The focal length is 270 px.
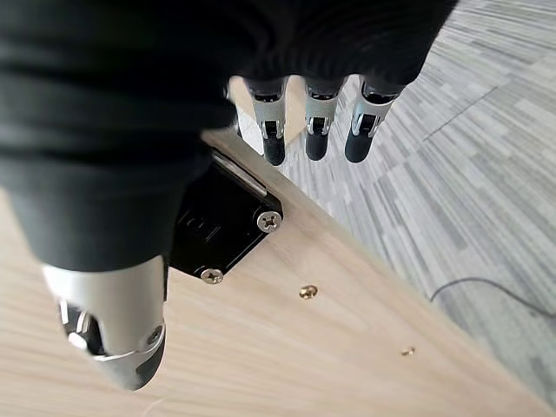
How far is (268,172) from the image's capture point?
0.358 ft

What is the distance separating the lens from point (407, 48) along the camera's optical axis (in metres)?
0.07

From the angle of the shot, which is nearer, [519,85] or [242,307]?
[242,307]

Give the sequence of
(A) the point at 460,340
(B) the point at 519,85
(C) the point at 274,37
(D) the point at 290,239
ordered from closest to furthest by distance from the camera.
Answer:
(C) the point at 274,37 → (D) the point at 290,239 → (A) the point at 460,340 → (B) the point at 519,85

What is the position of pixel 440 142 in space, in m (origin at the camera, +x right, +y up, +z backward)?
(0.729, 0.323, -1.134)

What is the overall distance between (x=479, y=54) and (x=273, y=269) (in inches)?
65.48

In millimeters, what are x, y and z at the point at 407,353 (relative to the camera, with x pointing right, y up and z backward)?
(117, -108, -223)

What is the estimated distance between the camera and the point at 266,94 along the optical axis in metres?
0.13

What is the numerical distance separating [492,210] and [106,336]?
1.07 m

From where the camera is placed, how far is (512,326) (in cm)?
66.1

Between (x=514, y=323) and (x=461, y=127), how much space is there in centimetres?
78.2

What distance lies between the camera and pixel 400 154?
127.1 cm

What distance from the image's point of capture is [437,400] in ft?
0.97

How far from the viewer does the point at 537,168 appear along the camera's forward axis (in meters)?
0.81

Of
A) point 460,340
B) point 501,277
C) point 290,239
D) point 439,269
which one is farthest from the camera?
point 439,269

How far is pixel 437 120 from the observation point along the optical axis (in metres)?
1.21

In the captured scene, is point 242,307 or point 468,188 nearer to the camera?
point 242,307

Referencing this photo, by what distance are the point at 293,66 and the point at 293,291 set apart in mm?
114

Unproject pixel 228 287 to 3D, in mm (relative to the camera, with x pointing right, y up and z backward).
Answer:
(-19, -35, -143)

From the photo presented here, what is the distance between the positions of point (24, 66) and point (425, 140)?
1.42 metres

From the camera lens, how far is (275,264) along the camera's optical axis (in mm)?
137

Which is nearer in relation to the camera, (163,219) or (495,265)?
(163,219)

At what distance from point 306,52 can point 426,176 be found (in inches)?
47.87
